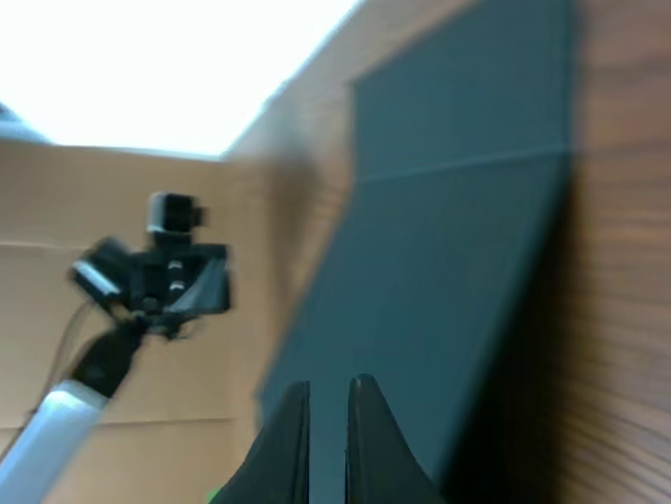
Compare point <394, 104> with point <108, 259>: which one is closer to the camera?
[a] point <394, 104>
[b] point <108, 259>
a
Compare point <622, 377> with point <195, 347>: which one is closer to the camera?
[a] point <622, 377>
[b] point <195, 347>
a
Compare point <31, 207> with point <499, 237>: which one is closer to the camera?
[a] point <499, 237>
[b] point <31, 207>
a
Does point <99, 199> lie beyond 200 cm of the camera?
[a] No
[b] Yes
a
